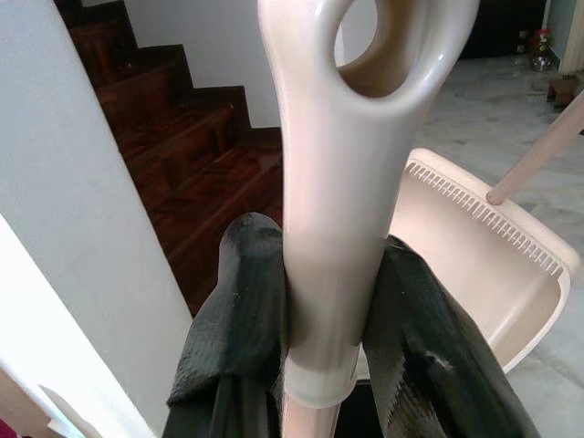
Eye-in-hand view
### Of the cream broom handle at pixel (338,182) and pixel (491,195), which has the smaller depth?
the cream broom handle at pixel (338,182)

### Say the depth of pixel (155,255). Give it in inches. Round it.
about 21 in

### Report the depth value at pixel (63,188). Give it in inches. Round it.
about 16 in

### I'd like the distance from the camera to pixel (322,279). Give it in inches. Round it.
about 3 in

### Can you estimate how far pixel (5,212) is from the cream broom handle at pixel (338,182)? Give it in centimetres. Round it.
about 42 cm

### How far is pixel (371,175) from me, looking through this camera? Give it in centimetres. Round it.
about 6 cm

